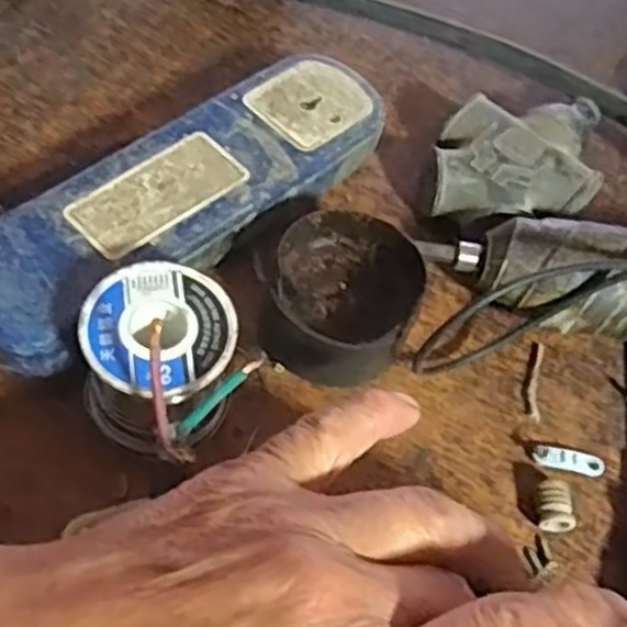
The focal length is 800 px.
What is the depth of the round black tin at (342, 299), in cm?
31.0
